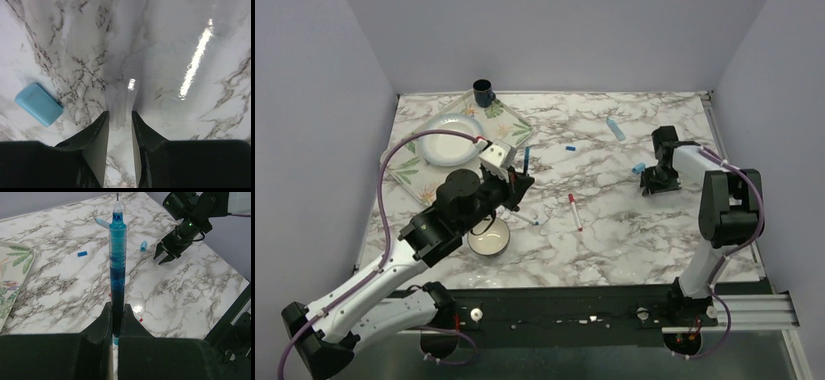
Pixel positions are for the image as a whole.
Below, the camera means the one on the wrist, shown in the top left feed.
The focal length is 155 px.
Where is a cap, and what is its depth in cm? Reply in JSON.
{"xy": [39, 104], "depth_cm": 14.2}
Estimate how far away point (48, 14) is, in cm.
10.2
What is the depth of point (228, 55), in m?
0.100
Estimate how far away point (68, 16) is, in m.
0.100
